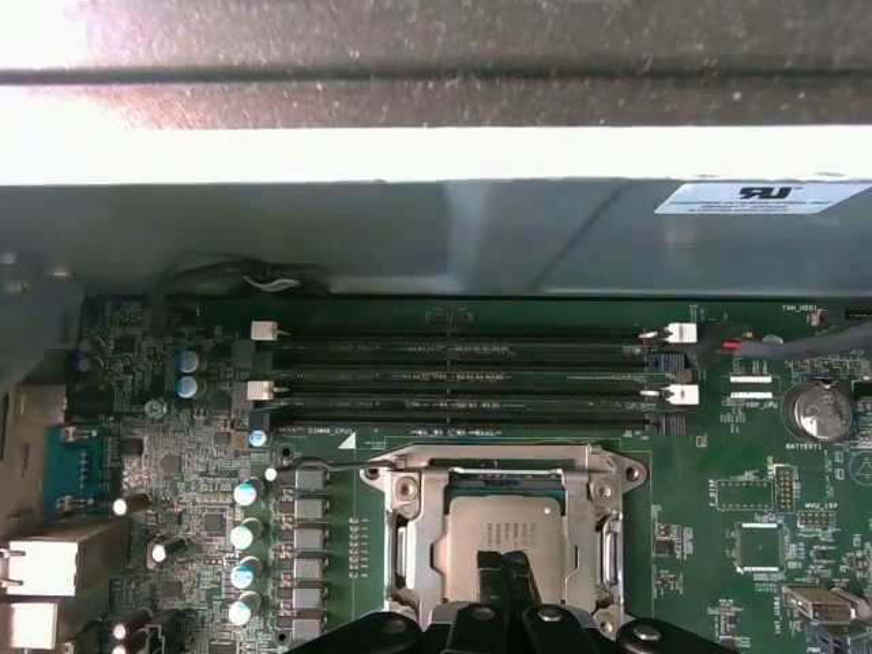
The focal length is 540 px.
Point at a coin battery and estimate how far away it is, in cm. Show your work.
Position in the image: (818, 409)
Opposite edges: (789, 415), (852, 409)
Span in the image = sqrt((852 - 789)^2 + (415 - 409)^2) = 63 px
Physical span ≈ 2.2 cm
Depth = focal length * physical span / span in the image = 540 * 2.2 / 63 = 18.9 cm
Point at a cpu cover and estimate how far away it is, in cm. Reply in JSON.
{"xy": [409, 547], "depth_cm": 18.9}
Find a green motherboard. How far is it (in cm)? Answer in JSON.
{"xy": [765, 504], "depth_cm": 19.4}
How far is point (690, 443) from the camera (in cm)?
19.6
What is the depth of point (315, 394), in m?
0.198
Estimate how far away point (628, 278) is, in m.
0.169
